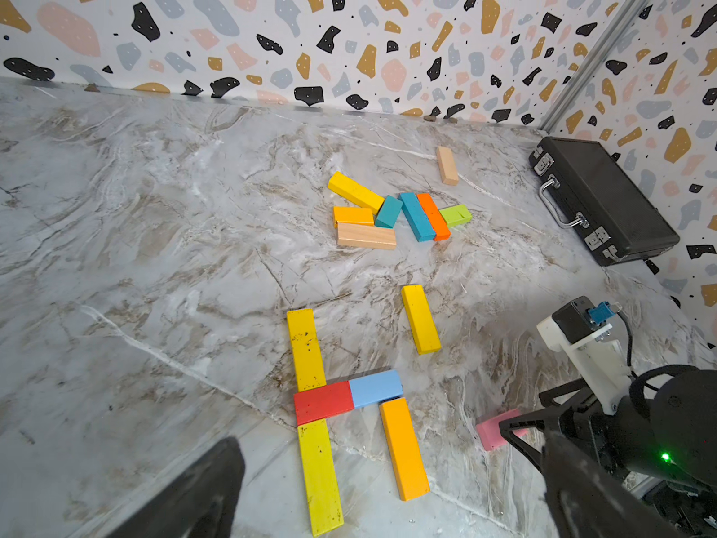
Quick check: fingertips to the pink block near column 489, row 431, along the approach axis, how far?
approximately 18.1 cm

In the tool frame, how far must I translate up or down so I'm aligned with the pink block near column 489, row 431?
down by 22.3 cm

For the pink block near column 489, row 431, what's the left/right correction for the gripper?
right by 11.7 cm

